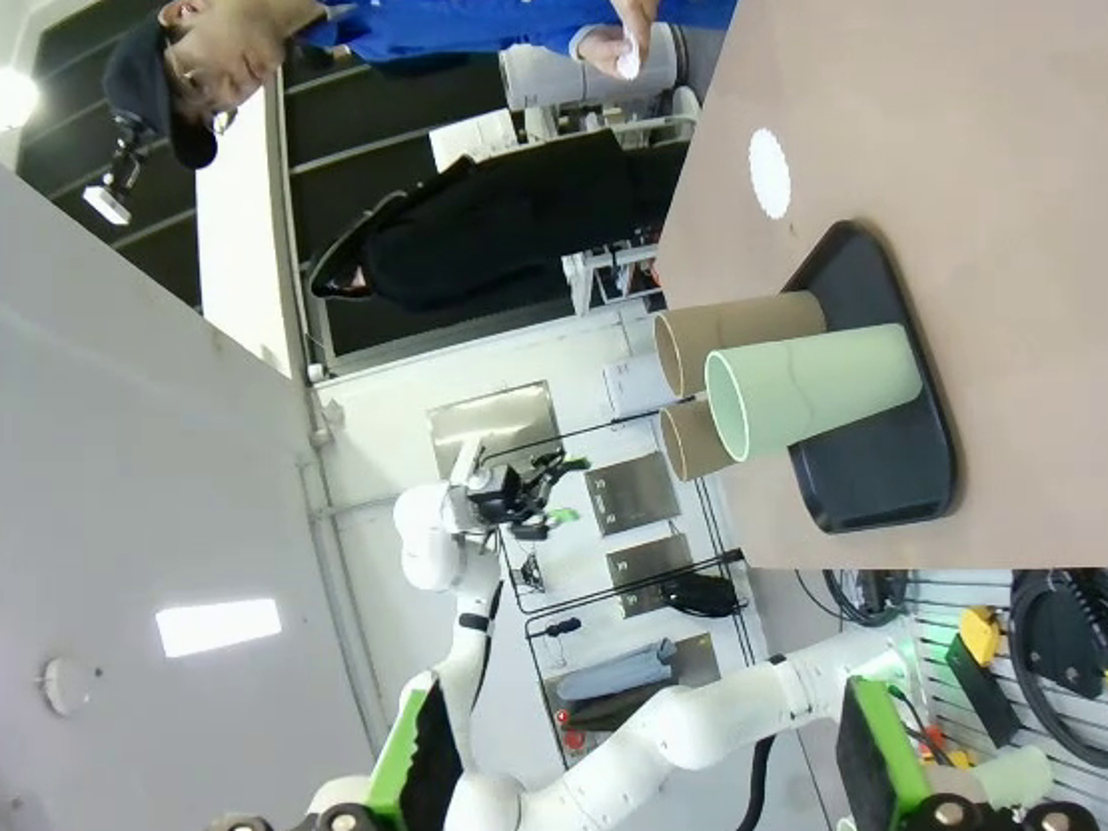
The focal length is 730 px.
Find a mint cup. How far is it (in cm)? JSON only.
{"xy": [779, 392], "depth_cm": 50.9}
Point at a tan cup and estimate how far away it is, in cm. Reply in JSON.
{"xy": [687, 336], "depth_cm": 65.1}
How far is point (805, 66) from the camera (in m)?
0.553
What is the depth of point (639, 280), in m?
3.808
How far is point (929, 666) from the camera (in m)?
0.946
